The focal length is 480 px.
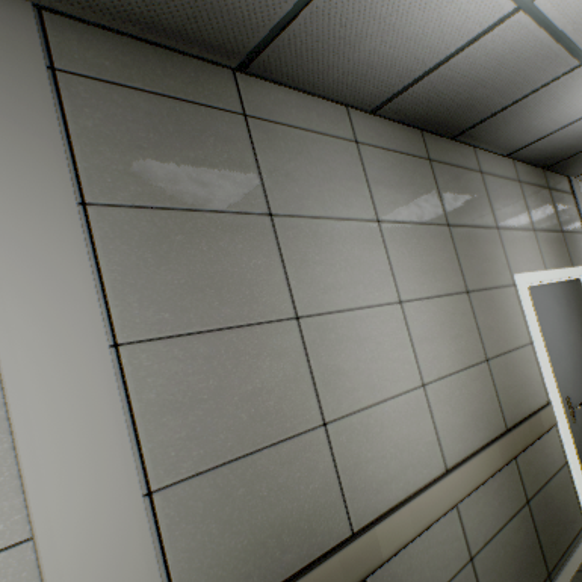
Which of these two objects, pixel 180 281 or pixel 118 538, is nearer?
pixel 118 538

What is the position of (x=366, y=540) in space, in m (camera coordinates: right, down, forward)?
(0.33, 1.07, 1.98)

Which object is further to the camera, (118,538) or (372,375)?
(372,375)

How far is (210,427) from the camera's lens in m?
1.75

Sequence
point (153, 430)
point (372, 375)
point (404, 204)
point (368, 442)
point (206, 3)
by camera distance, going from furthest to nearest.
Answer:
point (404, 204), point (372, 375), point (368, 442), point (206, 3), point (153, 430)

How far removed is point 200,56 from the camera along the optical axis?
220 cm

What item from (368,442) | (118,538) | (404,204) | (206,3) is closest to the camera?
(118,538)

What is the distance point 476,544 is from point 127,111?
2.74m

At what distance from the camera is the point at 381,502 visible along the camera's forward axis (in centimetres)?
217

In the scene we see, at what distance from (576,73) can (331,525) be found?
124 inches

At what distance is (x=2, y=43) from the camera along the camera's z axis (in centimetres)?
166

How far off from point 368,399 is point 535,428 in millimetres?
1740

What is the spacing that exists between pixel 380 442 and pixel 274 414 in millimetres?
654

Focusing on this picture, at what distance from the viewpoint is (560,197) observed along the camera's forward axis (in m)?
5.25

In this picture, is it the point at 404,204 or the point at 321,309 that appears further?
the point at 404,204

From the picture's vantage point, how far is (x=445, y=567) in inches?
91.4

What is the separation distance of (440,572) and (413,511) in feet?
1.31

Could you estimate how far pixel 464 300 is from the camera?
3211 millimetres

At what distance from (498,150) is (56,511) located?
4.17 metres

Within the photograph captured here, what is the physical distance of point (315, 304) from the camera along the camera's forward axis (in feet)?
7.44

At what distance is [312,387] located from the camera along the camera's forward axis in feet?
6.91

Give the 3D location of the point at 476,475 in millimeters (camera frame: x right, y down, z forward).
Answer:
(1077, 1069, 2639)

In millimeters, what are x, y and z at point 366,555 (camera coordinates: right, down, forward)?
(324, 1125, 1956)
